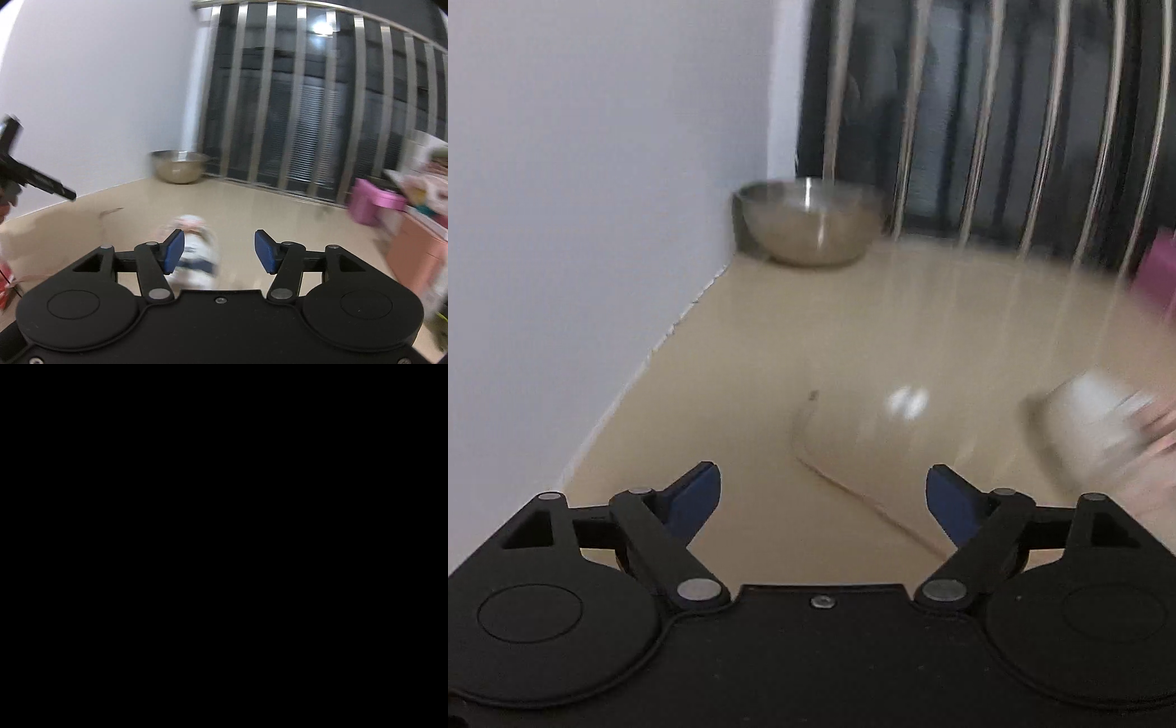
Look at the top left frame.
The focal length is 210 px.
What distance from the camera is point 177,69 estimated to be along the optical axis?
2.518 ft

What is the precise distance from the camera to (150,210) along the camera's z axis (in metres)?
0.49

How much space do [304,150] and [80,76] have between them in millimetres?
794

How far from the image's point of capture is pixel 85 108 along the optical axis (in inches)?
17.38

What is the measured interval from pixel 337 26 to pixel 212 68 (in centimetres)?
60.5

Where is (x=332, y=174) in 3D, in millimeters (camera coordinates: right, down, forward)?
(446, -39, 741)

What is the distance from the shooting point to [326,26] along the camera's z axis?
610mm

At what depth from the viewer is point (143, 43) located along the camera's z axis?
21.39 inches

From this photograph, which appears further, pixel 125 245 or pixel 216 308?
pixel 125 245

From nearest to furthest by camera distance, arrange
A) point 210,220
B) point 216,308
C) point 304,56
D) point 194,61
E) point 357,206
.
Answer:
point 216,308 < point 210,220 < point 357,206 < point 304,56 < point 194,61

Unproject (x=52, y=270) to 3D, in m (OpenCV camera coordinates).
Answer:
(-0.250, 0.128, 0.216)

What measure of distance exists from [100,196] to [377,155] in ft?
3.14

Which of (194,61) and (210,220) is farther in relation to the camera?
(194,61)

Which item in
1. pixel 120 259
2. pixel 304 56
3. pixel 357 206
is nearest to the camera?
pixel 120 259

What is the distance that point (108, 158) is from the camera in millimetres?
568

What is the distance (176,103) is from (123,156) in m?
0.35

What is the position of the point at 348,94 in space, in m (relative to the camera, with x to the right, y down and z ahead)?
(0.508, -0.356, 0.657)

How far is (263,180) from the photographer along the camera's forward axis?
831mm

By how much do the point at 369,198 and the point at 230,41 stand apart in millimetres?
851

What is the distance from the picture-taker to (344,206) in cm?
69.7

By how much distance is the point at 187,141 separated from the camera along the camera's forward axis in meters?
0.96

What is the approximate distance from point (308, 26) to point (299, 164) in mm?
614
